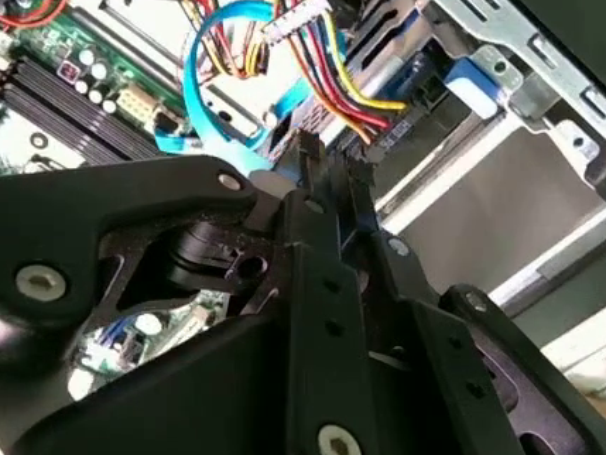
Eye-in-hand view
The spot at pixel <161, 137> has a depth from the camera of 29.3 centimetres.
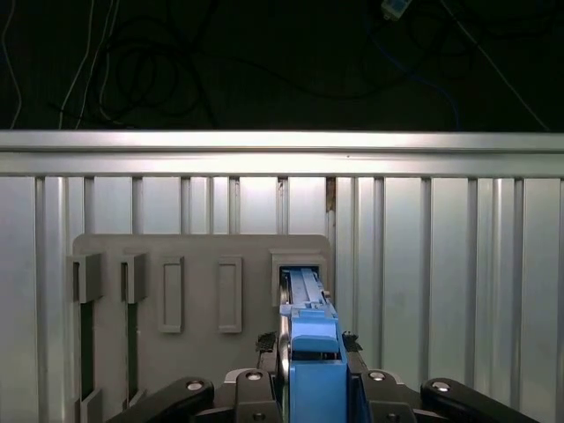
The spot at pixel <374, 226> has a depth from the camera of 28.9 centimetres.
